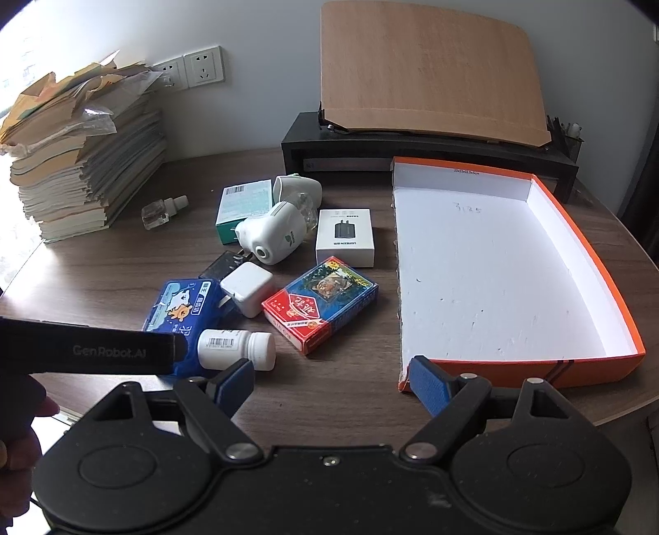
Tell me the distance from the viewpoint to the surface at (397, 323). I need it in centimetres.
26.2 centimetres

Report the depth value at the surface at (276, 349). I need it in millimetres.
249 millimetres

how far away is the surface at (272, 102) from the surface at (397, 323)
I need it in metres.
0.523 metres

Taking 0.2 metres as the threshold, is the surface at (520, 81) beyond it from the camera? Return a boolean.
True

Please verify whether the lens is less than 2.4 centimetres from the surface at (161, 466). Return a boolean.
False

